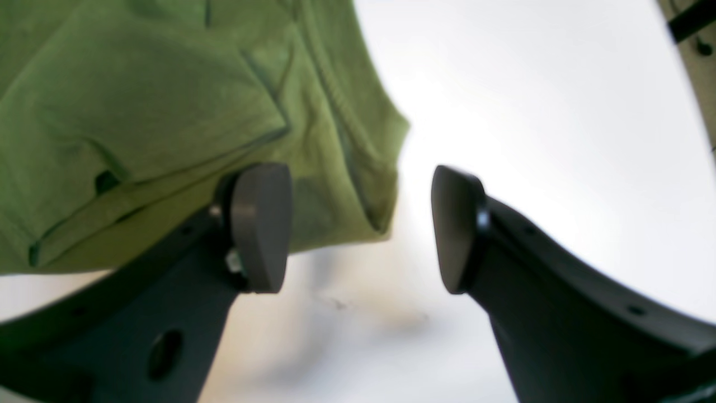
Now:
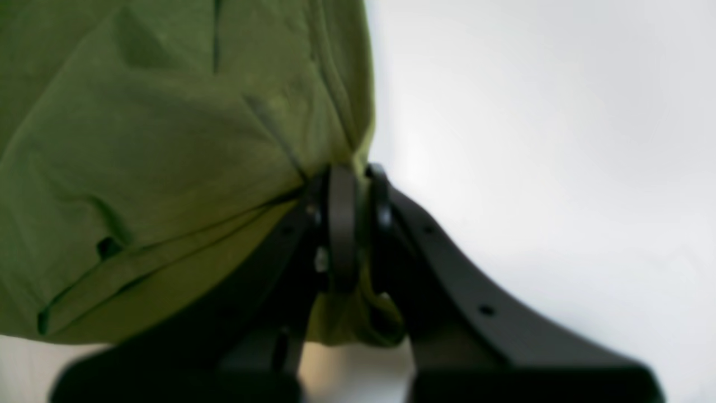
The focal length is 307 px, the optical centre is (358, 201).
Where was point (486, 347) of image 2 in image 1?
on the gripper
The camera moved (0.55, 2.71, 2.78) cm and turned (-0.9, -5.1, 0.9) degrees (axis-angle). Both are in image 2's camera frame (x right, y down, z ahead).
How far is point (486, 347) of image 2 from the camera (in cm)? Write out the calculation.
In image 1: it moves with the camera, so can't triangulate
Estimated depth ≈ 5.1 cm
